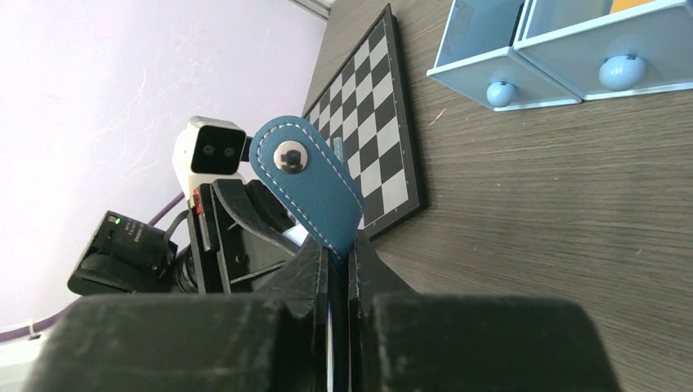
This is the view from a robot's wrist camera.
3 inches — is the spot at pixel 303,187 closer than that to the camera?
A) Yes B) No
B
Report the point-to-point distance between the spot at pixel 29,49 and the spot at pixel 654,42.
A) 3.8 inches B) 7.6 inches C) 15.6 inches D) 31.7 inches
D
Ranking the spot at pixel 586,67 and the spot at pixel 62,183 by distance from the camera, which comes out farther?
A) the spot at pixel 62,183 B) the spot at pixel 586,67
A
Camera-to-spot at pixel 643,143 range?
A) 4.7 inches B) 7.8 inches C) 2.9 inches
B
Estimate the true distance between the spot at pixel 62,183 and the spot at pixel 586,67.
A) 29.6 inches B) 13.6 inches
A
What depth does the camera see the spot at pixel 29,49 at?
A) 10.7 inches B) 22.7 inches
B
